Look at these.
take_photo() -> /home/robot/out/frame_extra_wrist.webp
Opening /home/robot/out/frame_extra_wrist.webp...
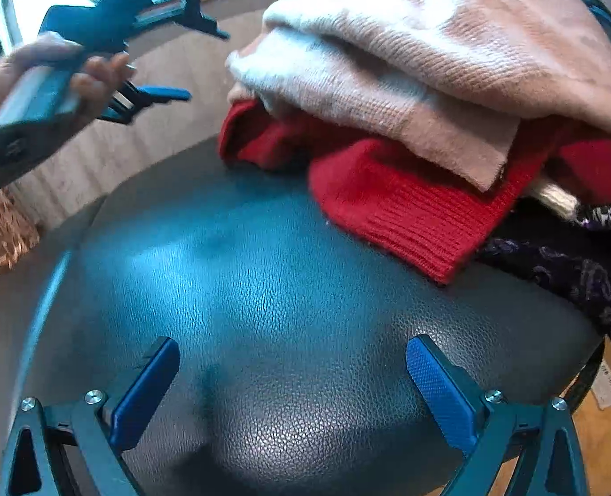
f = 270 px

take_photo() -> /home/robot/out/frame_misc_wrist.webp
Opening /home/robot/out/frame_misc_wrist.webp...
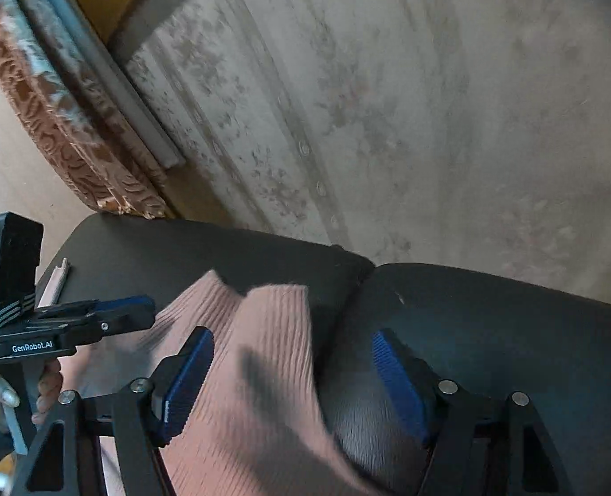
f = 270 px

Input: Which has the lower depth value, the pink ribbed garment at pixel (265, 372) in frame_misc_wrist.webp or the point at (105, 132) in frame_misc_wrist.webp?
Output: pink ribbed garment at pixel (265, 372) in frame_misc_wrist.webp
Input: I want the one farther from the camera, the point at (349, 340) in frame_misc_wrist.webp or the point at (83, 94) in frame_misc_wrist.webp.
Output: point at (83, 94) in frame_misc_wrist.webp
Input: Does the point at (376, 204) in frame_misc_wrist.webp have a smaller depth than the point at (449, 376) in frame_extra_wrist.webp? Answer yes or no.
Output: no
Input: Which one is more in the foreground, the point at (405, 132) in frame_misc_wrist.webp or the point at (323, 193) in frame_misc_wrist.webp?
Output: point at (405, 132) in frame_misc_wrist.webp
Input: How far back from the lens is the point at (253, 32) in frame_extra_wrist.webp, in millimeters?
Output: 443
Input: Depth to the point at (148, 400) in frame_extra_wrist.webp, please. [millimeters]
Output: 72
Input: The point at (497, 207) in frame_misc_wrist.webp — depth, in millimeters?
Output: 227
